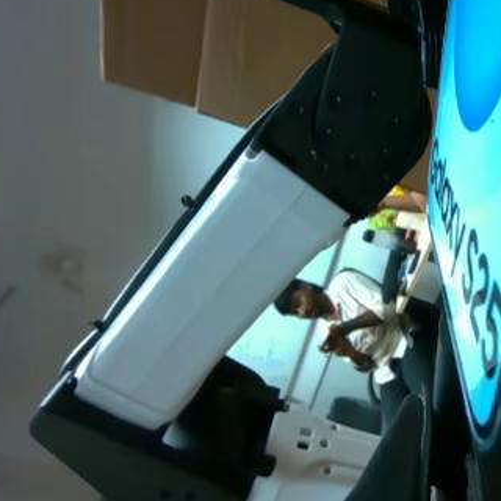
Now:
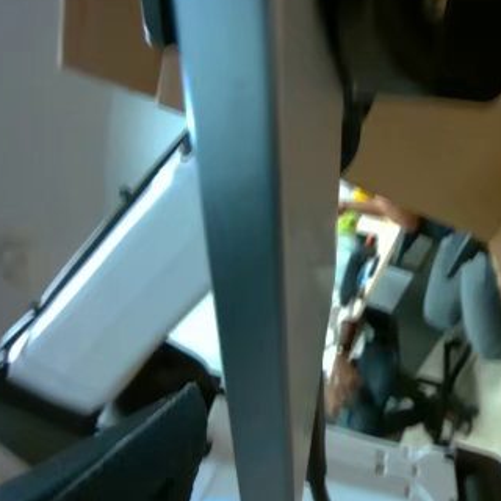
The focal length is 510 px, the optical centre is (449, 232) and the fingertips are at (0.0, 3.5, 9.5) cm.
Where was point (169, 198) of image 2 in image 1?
[235, 197]
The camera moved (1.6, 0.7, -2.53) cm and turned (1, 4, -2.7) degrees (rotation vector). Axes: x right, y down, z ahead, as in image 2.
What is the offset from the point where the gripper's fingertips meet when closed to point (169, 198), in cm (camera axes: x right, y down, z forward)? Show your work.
In image 1: (235, 197)
Lens distortion: too large to triangulate
Estimated depth ≈ 23.2 cm
Right of the camera = (x - centre x) · depth / focal length = (169 - 449) · 23.2 / 510 = -12.7 cm
Down from the camera = (y - centre y) · depth / focal length = (198 - 232) · 23.2 / 510 = -1.5 cm
Offset = (right, down, depth) - fingertips = (-12.7, -1.5, 23.2) - (0.0, 3.5, 9.5) = (-12.7, -5.0, 13.7) cm
Is that point where the fingertips would close? no
